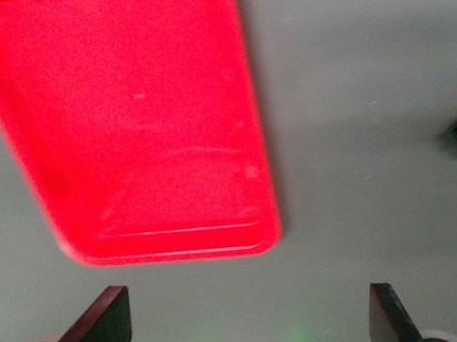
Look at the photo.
Input: what in-plane offset gets the end effector aligned with the red tray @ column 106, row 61 in the wrist cam view
Round it.
Output: Left: 16 cm, then up: 14 cm
